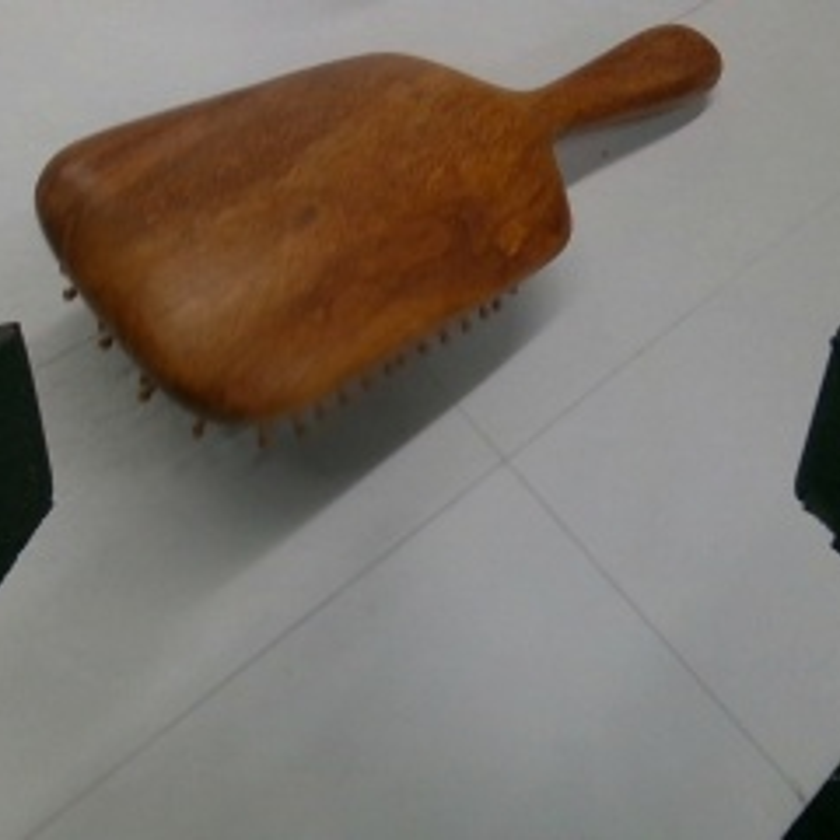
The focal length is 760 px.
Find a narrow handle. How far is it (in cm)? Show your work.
Pixel: (656, 71)
Edge pixels: (610, 49), (642, 115)
Apparent size = sqrt((642 - 610)^2 + (115 - 49)^2) = 73 px
True size: about 2.4 cm
Distance = focal length * true size / apparent size = 760 * 2.4 / 73 = 25.0 cm
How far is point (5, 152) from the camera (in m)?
0.224
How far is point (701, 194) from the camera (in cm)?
25.6
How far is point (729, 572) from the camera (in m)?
0.202
